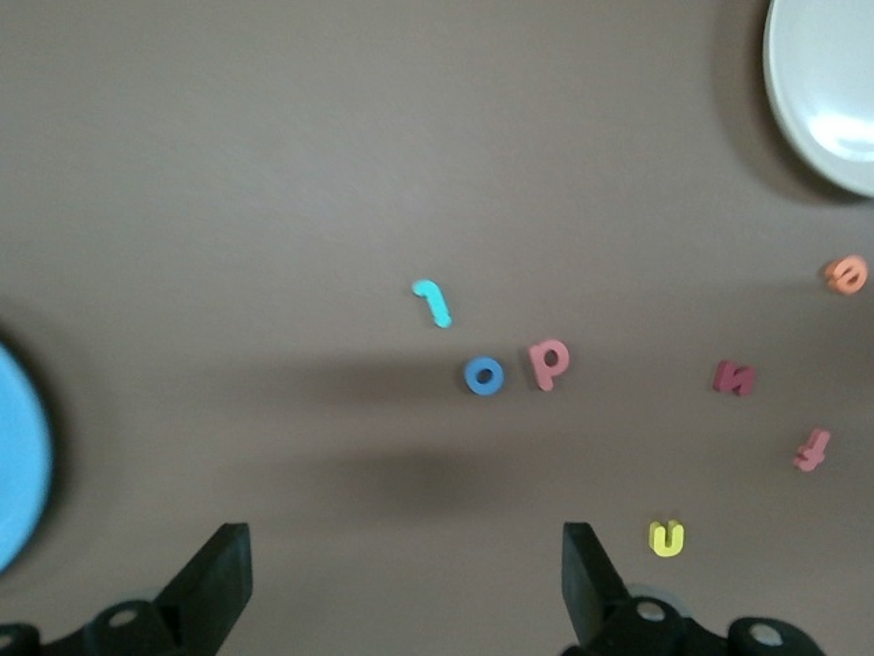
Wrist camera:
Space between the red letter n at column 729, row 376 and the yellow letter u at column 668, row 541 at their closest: 10.0 cm
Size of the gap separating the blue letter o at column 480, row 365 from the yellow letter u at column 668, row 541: 15.7 cm
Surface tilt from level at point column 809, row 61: 5°
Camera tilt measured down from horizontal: 81°
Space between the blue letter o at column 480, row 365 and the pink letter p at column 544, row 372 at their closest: 2.0 cm
